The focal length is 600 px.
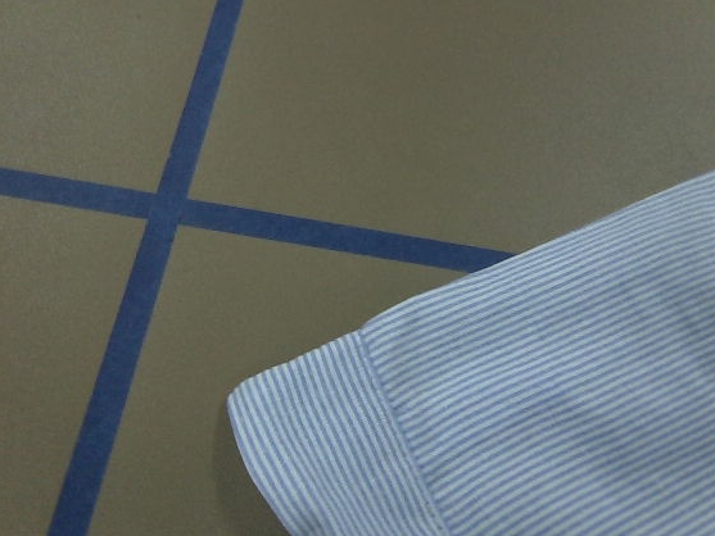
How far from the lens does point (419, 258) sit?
200 mm

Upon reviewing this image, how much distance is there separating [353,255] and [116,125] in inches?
3.78

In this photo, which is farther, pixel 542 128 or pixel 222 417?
pixel 542 128

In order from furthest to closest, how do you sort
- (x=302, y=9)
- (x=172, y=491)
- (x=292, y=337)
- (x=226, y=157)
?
(x=302, y=9), (x=226, y=157), (x=292, y=337), (x=172, y=491)

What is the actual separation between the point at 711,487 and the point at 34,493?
19.2 cm

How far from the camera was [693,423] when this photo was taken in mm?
181

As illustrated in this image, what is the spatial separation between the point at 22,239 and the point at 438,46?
0.547 feet

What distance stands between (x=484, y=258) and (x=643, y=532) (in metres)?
0.09

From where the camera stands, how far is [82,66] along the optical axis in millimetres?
218

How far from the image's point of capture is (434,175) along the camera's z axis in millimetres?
214

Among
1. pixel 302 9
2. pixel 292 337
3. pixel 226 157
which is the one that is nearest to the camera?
pixel 292 337

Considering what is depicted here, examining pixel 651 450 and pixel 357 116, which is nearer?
pixel 651 450

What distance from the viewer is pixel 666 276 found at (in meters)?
0.20

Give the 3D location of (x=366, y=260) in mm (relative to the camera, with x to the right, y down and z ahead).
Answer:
(3, -2, 198)

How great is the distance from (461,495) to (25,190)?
167 mm

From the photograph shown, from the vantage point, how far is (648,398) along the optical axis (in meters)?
0.18

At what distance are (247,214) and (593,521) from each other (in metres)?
0.14

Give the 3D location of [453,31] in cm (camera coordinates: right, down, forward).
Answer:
(3.9, -9.6, 24.2)

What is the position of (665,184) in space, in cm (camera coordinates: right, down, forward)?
(11.5, -3.1, 22.2)

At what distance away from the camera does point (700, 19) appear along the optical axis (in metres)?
0.26

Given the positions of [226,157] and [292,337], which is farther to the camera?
[226,157]

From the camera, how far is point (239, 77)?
0.730 feet

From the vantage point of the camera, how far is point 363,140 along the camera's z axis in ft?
0.71
